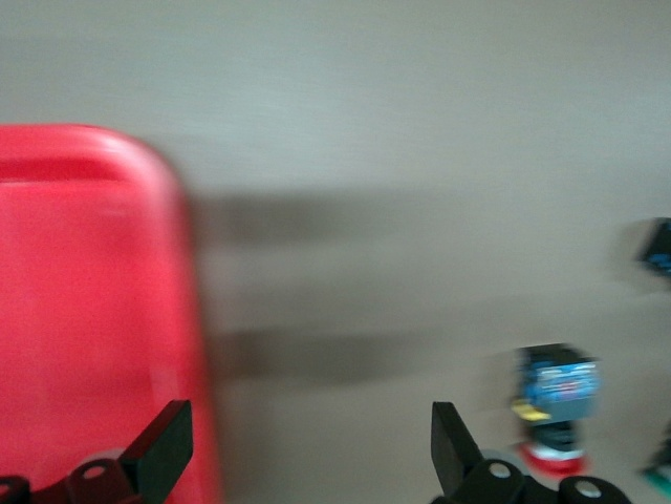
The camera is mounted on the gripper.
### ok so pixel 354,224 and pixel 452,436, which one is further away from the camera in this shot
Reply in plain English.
From the camera's viewpoint, the farther of pixel 354,224 and pixel 452,436 is pixel 354,224.

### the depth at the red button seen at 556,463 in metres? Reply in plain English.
The estimated depth of the red button seen at 556,463 from the camera is 0.255 m.

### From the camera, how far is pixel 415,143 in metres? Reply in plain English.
In camera coordinates, pixel 415,143 has a depth of 0.229 m.

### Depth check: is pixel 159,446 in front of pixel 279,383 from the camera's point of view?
Yes.

